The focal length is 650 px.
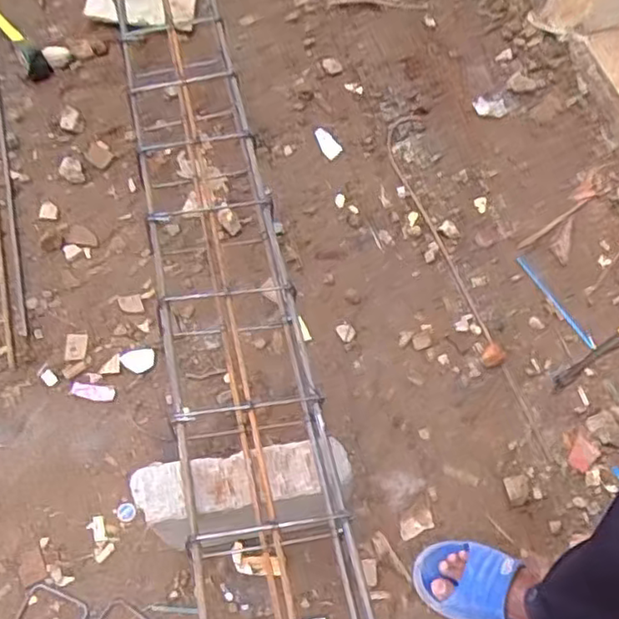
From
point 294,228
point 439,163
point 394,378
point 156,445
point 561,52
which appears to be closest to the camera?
point 156,445

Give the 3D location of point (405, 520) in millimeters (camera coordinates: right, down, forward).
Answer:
(153, 335, 1019)

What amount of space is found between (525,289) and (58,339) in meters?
0.878

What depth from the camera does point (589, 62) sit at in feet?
5.221

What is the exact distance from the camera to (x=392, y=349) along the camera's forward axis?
118.2 cm

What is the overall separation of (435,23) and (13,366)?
1.282m

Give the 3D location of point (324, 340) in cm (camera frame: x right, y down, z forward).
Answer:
(2.7, 5.7, 117.0)

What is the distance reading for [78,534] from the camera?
0.953m

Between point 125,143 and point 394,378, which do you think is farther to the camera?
point 125,143

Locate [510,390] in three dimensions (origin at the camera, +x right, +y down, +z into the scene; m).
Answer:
(0.358, 0.146, 1.172)

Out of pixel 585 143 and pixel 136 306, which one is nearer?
pixel 136 306

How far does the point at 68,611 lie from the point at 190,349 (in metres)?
0.452

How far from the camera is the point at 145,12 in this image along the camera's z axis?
1454 mm

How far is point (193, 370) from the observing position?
3.659ft

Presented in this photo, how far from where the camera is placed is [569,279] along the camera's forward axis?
1.314 m

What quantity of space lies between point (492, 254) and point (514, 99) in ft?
1.420

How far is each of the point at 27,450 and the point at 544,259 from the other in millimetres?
1020

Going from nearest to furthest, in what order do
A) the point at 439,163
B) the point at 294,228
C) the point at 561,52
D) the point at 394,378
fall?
the point at 394,378
the point at 294,228
the point at 439,163
the point at 561,52

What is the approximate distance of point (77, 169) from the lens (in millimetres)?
1274

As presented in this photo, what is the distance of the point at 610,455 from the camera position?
1123 mm

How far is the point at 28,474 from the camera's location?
983 millimetres

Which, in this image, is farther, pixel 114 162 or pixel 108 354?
pixel 114 162

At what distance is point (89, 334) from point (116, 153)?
0.408 meters
